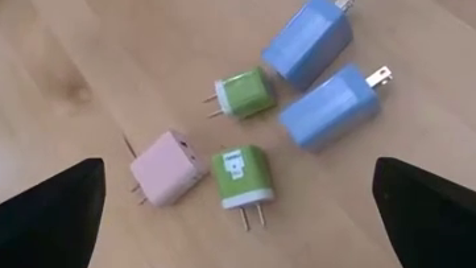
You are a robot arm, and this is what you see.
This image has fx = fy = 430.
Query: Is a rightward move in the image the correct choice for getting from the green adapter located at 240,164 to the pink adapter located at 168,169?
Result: no
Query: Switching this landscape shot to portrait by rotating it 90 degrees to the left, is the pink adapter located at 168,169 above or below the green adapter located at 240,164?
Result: below
